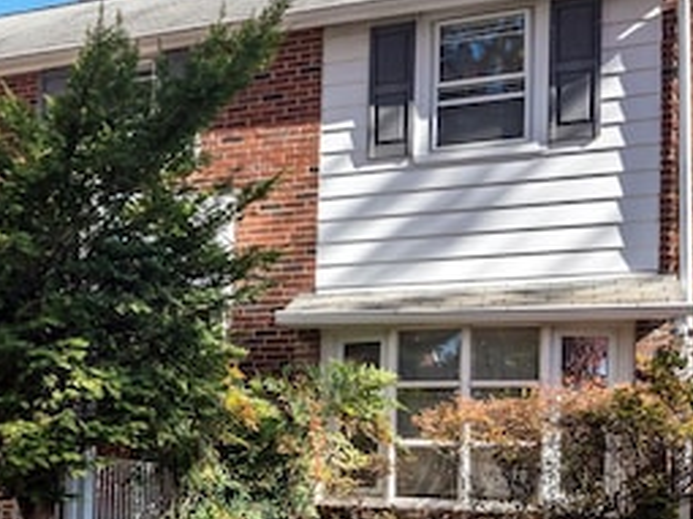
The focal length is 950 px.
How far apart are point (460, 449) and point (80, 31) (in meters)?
7.27

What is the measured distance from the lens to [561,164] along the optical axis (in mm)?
9762

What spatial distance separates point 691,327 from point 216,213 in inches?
166

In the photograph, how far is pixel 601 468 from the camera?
874 cm

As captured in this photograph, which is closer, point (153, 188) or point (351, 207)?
point (153, 188)

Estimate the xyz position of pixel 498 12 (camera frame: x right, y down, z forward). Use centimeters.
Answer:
(147, -250, 1021)

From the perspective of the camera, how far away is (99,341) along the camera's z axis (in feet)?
21.6

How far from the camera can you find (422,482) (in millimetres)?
9586

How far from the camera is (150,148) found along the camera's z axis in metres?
6.84

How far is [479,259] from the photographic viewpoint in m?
9.76

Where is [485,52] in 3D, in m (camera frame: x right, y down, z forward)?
(1.35, -2.10, 10.24)

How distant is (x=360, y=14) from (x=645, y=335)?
4.24 meters

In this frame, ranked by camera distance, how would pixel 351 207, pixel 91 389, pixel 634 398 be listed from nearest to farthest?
pixel 91 389 → pixel 634 398 → pixel 351 207

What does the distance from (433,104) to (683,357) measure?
369 centimetres

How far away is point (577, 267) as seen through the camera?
9582 mm

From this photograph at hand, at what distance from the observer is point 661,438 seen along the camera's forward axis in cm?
859

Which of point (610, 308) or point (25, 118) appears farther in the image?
point (610, 308)

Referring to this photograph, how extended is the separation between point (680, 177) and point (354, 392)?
3543 mm

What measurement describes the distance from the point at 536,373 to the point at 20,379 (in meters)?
5.11

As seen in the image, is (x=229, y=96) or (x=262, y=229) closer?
(x=229, y=96)

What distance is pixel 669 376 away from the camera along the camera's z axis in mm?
8266

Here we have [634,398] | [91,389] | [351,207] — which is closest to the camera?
[91,389]

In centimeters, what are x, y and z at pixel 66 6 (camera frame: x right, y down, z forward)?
(-443, -403, 1466)
